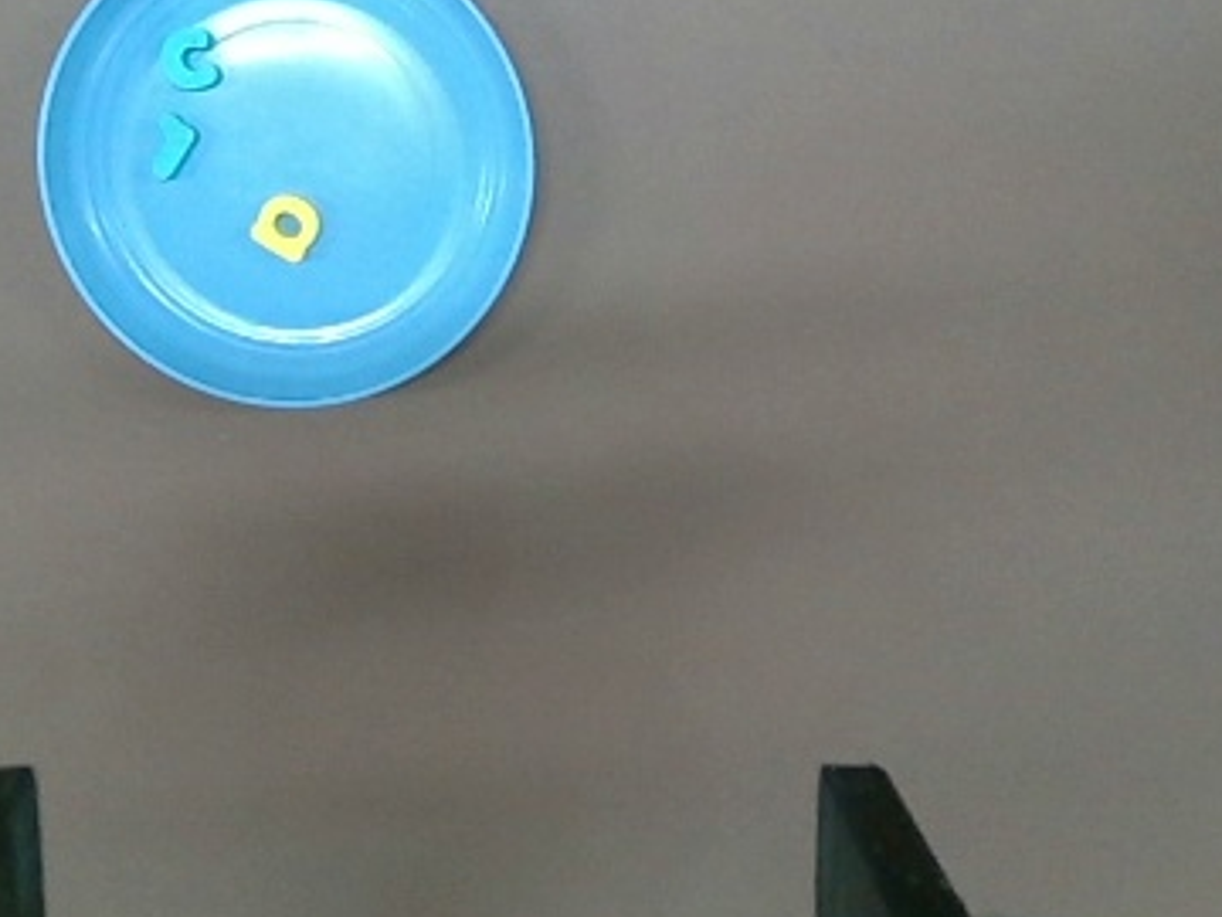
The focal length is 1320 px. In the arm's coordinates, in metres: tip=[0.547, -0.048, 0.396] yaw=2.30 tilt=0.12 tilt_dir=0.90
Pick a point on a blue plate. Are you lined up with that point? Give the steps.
Blue plate: at (412, 164)
Where the gripper would land: (471, 252)
Error right in the picture ≈ -0.023 m
Error up in the picture ≈ 0.036 m
Picture right, in the arm's axes = (cos(yaw), sin(yaw)) = (cos(2.30), sin(2.30)) = (-0.666, 0.746)
Picture up, in the arm's axes = (-sin(yaw), cos(yaw)) = (-0.746, -0.666)
Move = error right × picture right + error up × picture up = -0.023 × (-0.666, 0.746) + 0.036 × (-0.746, -0.666) = (-0.012, -0.041) m
Target = tip + move = (0.547, -0.048) + (-0.012, -0.041) = (0.535, -0.089) m
Length of the move = √((-0.012)² + (-0.041)²) = 0.043 m
Lined up (within 0.02 m)? 0.043 ≥ 0.02, so no
